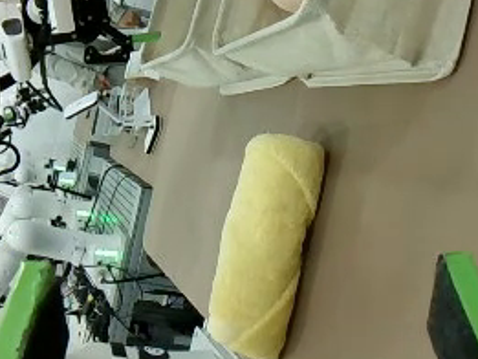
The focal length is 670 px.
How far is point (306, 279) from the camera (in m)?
0.620
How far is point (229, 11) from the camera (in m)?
0.724
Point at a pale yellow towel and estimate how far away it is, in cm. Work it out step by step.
Position in the image: (266, 246)
Endpoints: (238, 352), (290, 137)
Size in pixels = √((290 − 238)² + (352 − 137)²) = 221 px
True size ≈ 21.1 cm
Distance = focal length × true size ÷ size in pixels = 670 × 21.1 ÷ 221 = 64.0 cm
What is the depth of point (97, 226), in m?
2.687
